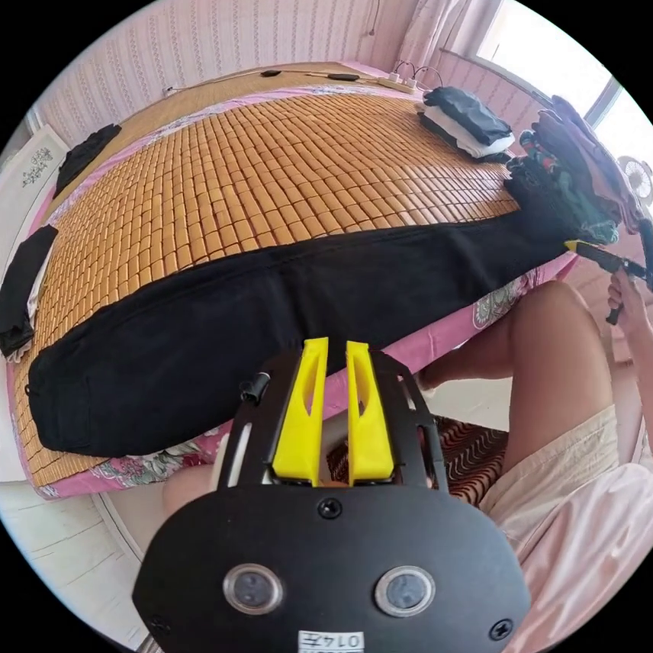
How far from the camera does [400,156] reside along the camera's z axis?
421 millimetres

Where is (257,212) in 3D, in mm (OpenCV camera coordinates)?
(-119, -195, 330)

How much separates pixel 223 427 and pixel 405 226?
40.2cm

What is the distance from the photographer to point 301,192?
0.351 metres

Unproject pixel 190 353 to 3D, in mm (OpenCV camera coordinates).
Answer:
(-165, 30, 229)

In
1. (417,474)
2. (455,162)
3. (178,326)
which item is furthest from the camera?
(455,162)

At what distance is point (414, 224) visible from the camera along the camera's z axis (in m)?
0.342

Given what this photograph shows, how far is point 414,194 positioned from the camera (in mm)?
373

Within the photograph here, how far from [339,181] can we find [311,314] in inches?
11.44

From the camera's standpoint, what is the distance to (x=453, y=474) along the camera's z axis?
0.278 meters

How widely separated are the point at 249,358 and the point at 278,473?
0.639 ft

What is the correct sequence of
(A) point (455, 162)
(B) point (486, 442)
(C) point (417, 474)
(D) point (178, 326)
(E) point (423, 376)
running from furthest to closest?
(E) point (423, 376) > (A) point (455, 162) > (B) point (486, 442) > (D) point (178, 326) > (C) point (417, 474)

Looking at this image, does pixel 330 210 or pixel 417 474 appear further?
pixel 330 210

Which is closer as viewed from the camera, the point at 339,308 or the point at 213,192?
the point at 339,308

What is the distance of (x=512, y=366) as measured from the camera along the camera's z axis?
1.155 feet

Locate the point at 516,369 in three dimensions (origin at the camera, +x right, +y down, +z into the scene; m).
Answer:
(0.376, 0.080, 0.315)

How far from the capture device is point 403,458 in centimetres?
6.0

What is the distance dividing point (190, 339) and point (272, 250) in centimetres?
16.2

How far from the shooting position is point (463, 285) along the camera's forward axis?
0.301 metres

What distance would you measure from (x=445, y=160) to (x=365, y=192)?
33.7 centimetres

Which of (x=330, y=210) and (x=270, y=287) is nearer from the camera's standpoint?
(x=270, y=287)

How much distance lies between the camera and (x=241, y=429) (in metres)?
0.070

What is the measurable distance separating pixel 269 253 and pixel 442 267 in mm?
261
